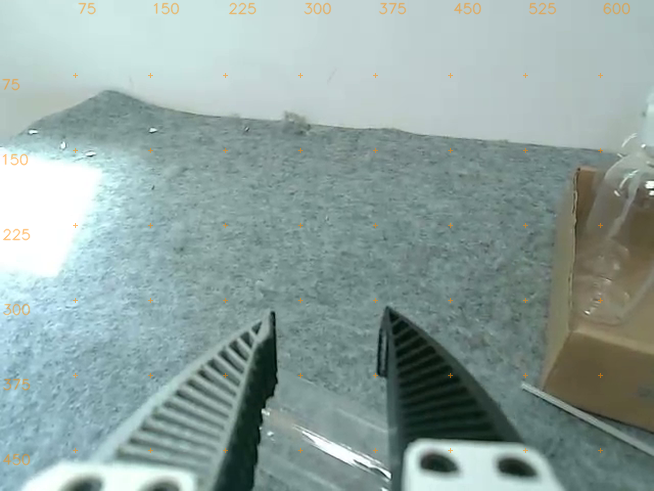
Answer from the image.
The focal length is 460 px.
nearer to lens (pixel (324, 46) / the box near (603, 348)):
box near (603, 348)
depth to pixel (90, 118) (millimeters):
599
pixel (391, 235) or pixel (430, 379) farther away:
pixel (391, 235)
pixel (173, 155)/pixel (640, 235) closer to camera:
pixel (640, 235)
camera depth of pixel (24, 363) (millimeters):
325
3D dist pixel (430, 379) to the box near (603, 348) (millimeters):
185
